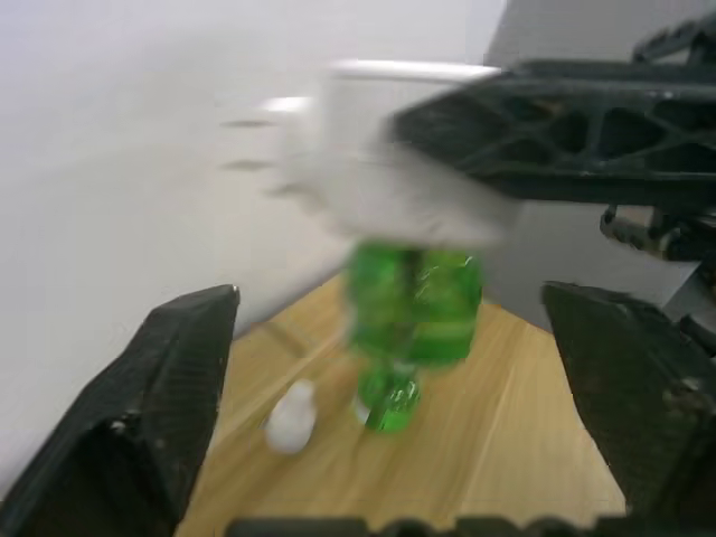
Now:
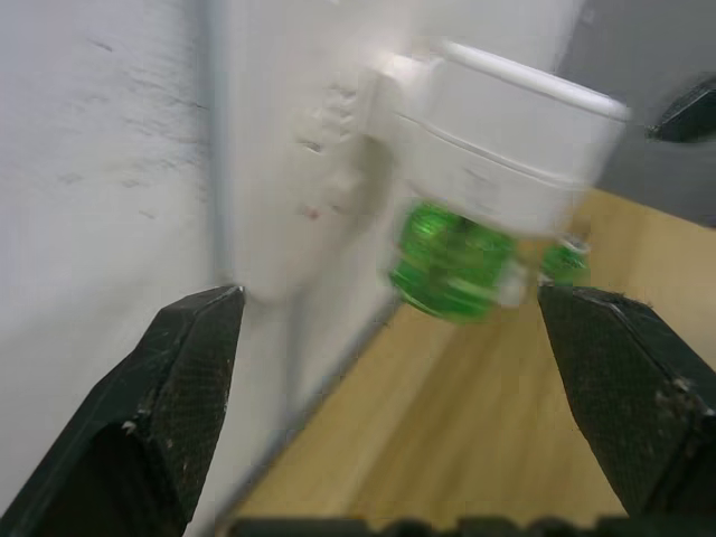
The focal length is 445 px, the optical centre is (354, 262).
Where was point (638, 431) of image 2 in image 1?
on the gripper
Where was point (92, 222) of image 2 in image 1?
out of view
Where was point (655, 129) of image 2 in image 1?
moved
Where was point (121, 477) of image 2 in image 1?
on the gripper
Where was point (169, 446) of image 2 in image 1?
on the gripper
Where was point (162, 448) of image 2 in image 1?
on the gripper
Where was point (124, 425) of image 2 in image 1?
on the gripper
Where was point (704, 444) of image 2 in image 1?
on the gripper
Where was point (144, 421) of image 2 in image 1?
on the gripper
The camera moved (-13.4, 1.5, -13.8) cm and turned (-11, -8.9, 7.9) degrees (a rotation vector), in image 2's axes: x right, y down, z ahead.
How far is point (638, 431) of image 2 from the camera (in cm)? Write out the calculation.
Match in image 1: it moves with the camera, so can't triangulate
Depth by eye ≈ 6.8 cm
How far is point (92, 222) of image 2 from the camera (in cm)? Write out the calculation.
Match in image 1: out of view, so can't triangulate
Depth by eye ≈ 11.7 cm
